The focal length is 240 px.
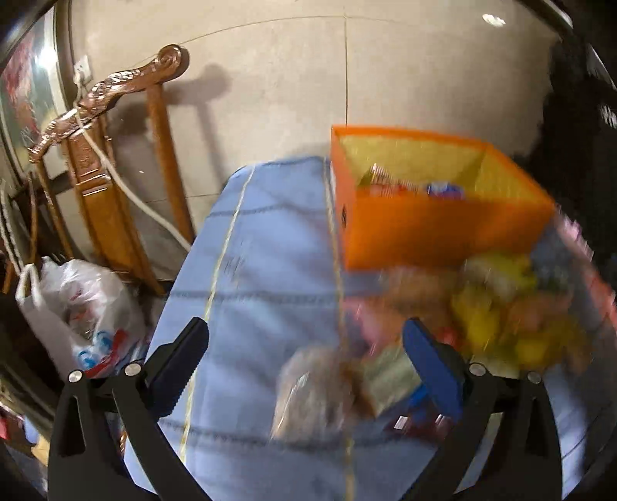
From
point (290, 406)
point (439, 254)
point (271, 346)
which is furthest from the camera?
point (439, 254)

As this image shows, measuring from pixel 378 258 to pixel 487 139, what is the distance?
454 mm

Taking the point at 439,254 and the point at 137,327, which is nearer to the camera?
the point at 439,254

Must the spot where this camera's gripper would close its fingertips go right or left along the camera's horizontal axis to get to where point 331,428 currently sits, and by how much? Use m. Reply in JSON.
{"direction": "right", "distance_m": 0.026}

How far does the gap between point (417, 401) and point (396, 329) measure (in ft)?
0.25

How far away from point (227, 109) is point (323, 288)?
41.1cm

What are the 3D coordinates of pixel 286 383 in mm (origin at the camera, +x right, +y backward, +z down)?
(-14, -174, 107)

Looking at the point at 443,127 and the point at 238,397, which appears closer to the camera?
the point at 238,397

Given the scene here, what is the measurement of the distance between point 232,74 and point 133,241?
433mm

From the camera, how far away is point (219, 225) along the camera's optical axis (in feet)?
1.22

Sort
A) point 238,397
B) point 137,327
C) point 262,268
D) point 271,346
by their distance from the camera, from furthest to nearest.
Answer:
point 137,327, point 262,268, point 271,346, point 238,397

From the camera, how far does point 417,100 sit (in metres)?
0.36

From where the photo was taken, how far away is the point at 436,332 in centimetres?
19.3

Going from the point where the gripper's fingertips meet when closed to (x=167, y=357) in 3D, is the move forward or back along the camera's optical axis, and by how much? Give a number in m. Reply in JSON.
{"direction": "back", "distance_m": 0.060}

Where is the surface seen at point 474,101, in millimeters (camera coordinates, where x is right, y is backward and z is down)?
(367, -327, -323)

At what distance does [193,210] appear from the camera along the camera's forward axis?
628 millimetres

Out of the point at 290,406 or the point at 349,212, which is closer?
the point at 290,406

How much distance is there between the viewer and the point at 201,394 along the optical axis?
0.20 meters

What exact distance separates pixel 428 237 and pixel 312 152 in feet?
1.11

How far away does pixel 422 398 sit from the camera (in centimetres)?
16.3

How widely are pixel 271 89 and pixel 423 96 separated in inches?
11.98

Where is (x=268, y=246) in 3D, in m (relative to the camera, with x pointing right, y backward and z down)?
(-0.049, -0.330, -0.010)

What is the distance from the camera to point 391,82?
0.34 meters

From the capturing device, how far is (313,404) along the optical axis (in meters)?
0.16

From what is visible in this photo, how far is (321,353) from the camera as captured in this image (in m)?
0.19

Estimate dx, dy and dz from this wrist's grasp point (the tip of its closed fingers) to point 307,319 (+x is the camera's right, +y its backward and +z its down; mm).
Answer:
(5, -121, 38)

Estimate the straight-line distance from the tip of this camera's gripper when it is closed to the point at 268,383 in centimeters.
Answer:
12.3
